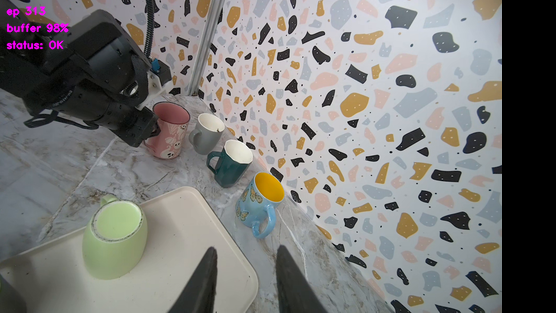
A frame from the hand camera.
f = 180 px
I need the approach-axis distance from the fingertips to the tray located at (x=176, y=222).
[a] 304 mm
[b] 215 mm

b

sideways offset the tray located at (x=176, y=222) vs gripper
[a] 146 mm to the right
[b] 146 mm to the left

b

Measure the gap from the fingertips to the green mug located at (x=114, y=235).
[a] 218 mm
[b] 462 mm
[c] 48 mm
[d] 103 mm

a

